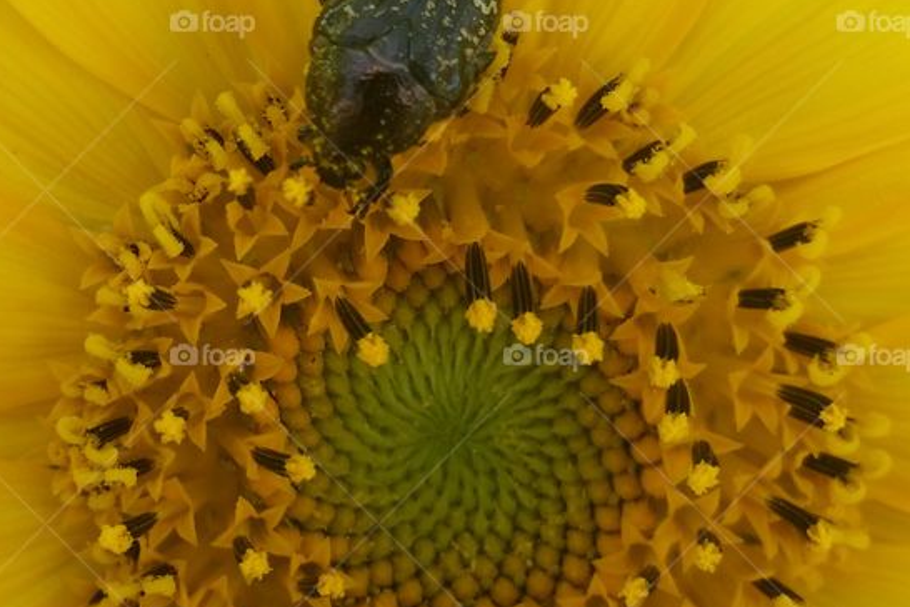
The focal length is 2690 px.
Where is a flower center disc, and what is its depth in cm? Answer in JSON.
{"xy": [455, 457], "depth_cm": 12.7}
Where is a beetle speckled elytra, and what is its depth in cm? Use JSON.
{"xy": [394, 42], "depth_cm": 11.7}
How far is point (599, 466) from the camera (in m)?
0.127
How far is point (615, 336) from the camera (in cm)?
12.7
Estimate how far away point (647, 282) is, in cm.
12.7
